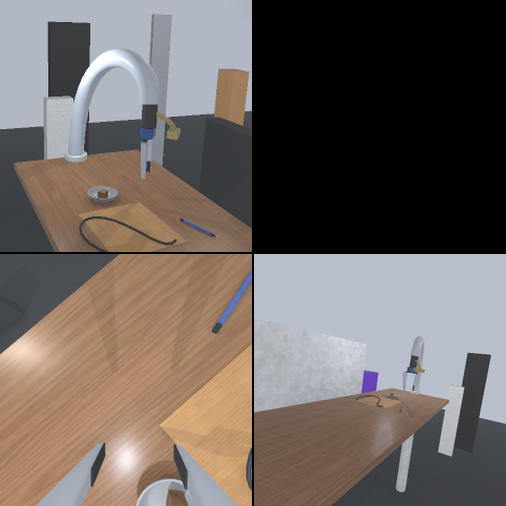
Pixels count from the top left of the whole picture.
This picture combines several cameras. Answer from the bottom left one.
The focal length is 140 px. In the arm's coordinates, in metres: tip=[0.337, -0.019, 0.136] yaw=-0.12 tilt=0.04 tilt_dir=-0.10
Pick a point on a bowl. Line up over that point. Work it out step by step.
Bowl: pixel (162, 492)
Going straight down, the gripper lands at: (137, 419)
Error right in the image ≈ 0.040 m
Error up in the image ≈ -0.115 m
Image right, in the arm's axes = (cos(yaw), sin(yaw)) = (cos(-0.12), sin(-0.12)) = (0.993, -0.120)
Image up, in the arm's axes = (-sin(yaw), cos(yaw)) = (0.120, 0.993)
Move = error right × image right + error up × image up = 0.040 × (0.993, -0.120) + (-0.115) × (0.120, 0.993) = (0.026, -0.119) m
Target = tip + move = (0.337, -0.019) + (0.026, -0.119) = (0.363, -0.138) m
Length of the move = √(0.026² + (-0.119)²) = 0.122 m
Lined up already (within 0.02 m)? 0.122 ≥ 0.02, so no
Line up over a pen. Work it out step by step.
Pen: pixel (238, 296)
Going straight down, the gripper lands at: (137, 419)
Error right in the image ≈ 0.136 m
Error up in the image ≈ 0.179 m
Image right, in the arm's axes = (cos(yaw), sin(yaw)) = (cos(-0.12), sin(-0.12)) = (0.993, -0.120)
Image up, in the arm's axes = (-sin(yaw), cos(yaw)) = (0.120, 0.993)
Move = error right × image right + error up × image up = 0.136 × (0.993, -0.120) + 0.179 × (0.120, 0.993) = (0.157, 0.161) m
Target = tip + move = (0.337, -0.019) + (0.157, 0.161) = (0.494, 0.142) m
Length of the move = √(0.157² + 0.161²) = 0.225 m
Lined up already (within 0.02 m)? 0.225 ≥ 0.02, so no
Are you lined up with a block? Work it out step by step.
Block: pixel (176, 498)
Going straight down, the gripper lands at: (137, 419)
Error right in the image ≈ 0.057 m
Error up in the image ≈ -0.109 m
Image right, in the arm's axes = (cos(yaw), sin(yaw)) = (cos(-0.12), sin(-0.12)) = (0.993, -0.120)
Image up, in the arm's axes = (-sin(yaw), cos(yaw)) = (0.120, 0.993)
Move = error right × image right + error up × image up = 0.057 × (0.993, -0.120) + (-0.109) × (0.120, 0.993) = (0.044, -0.115) m
Target = tip + move = (0.337, -0.019) + (0.044, -0.115) = (0.381, -0.134) m
Length of the move = √(0.044² + (-0.115)²) = 0.123 m
Lined up (within 0.02 m)? 0.123 ≥ 0.02, so no
